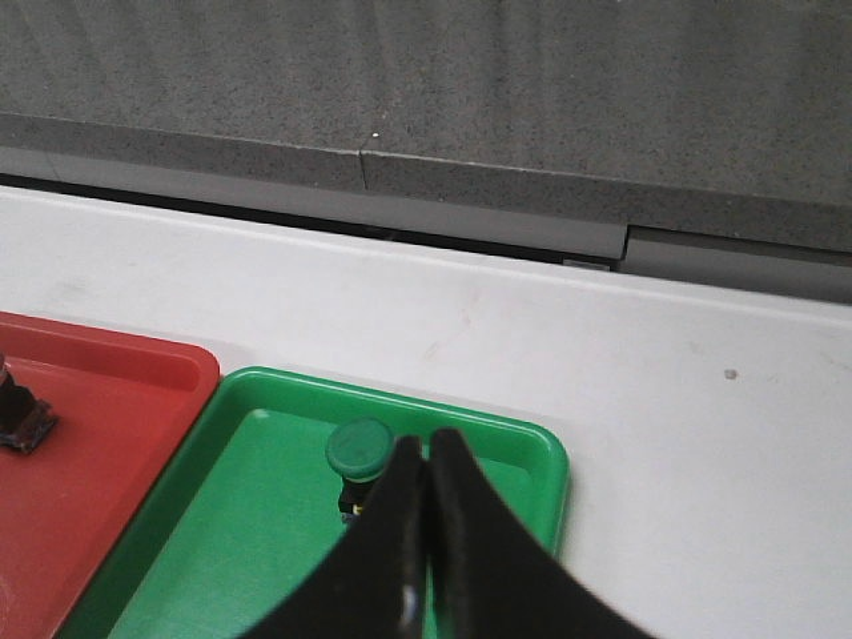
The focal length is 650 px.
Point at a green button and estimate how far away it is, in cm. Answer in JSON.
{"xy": [360, 446], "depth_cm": 36.2}
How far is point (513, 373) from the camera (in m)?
0.491
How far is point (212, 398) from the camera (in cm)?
45.9
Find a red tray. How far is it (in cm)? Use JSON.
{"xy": [125, 393], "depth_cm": 50.4}
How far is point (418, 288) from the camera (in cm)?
56.8
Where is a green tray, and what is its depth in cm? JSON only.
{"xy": [237, 519], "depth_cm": 42.0}
